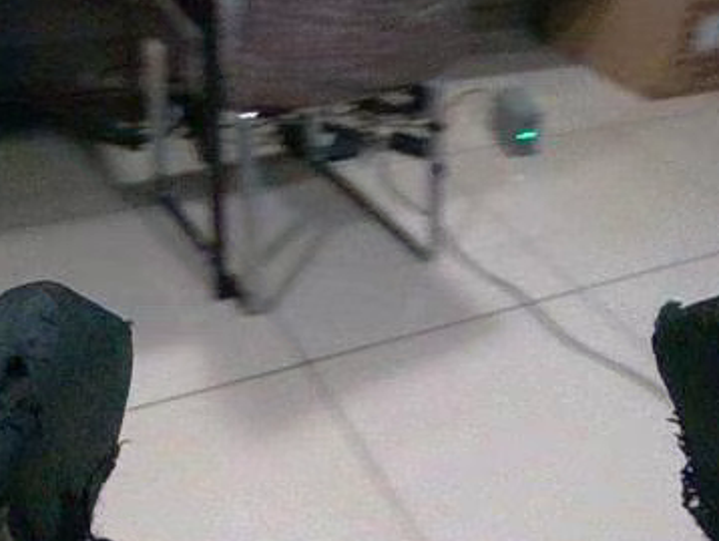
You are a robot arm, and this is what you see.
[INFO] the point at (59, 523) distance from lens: 7.8 cm
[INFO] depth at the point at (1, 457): 6.7 cm
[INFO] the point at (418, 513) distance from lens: 105.5 cm
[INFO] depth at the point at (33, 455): 7.1 cm
